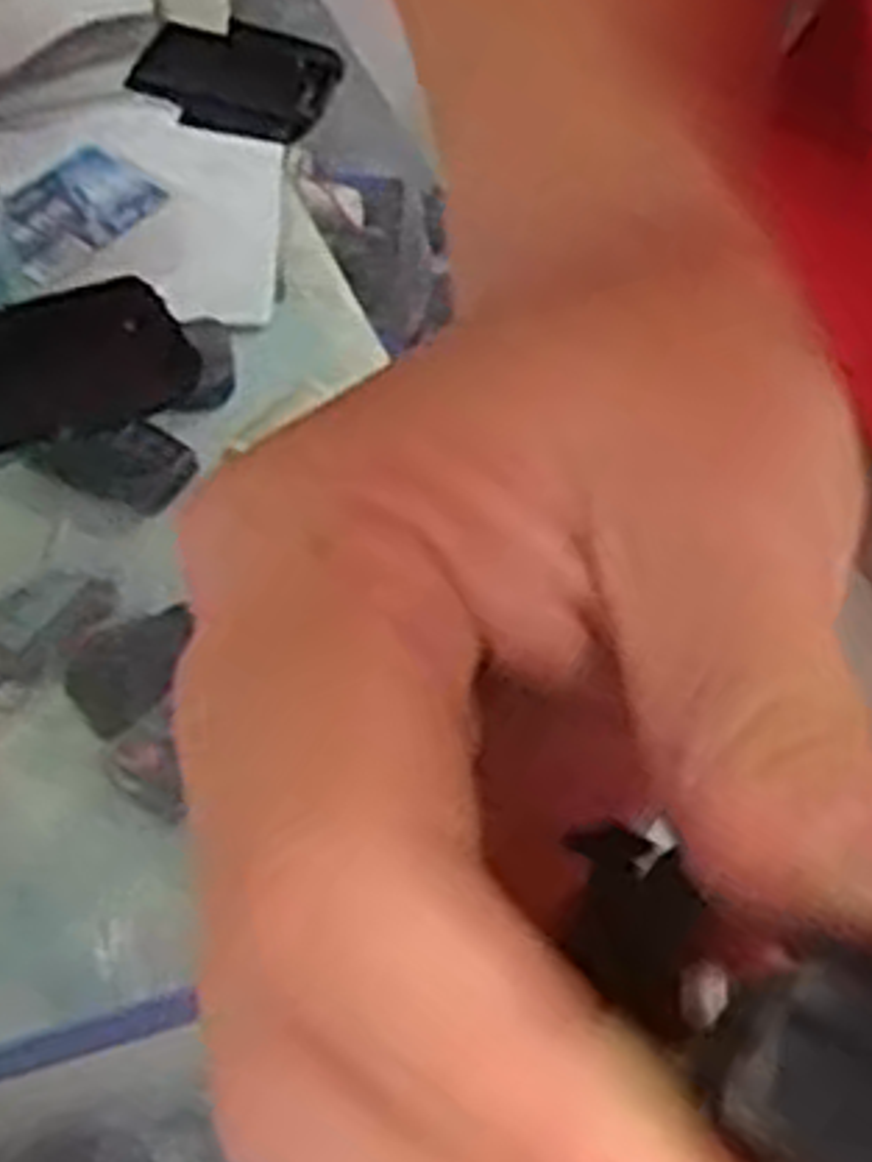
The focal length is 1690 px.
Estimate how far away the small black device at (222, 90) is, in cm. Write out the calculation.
Edges: (136, 57), (326, 111)
Real size ≈ 4.2 cm
Apparent size = √((326 − 136)² + (111 − 57)²) = 198 px
Distance from the camera = focal length × real size / apparent size = 1690 × 4.2 / 198 = 35.8 cm
